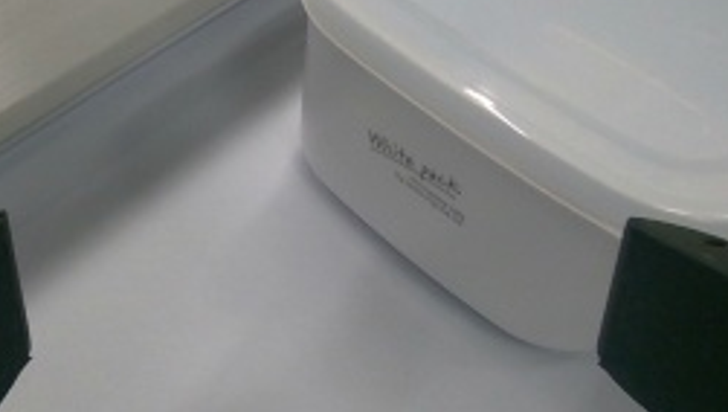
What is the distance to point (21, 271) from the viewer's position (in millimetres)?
152

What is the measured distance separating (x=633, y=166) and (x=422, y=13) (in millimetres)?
52

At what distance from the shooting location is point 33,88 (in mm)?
171

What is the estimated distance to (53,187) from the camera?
0.169 metres

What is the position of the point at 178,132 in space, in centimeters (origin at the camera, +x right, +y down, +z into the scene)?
(-5.7, -2.3, 19.0)

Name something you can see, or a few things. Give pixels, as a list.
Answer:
- container (587,111)

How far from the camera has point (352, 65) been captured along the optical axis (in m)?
0.145

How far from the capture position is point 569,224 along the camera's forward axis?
0.418ft

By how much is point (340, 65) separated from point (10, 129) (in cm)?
9.6

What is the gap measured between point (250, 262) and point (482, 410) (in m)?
0.068

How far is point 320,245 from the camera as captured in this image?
173 mm

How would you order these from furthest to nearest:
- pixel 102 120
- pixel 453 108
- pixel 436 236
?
1. pixel 102 120
2. pixel 436 236
3. pixel 453 108

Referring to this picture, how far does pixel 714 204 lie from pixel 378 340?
3.13 inches

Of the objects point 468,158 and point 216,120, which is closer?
point 468,158

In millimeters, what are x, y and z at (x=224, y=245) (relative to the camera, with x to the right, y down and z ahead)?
(-38, 11, 167)

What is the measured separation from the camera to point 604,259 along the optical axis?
120 millimetres

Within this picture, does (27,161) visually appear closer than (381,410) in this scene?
No

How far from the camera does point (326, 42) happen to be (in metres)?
0.148
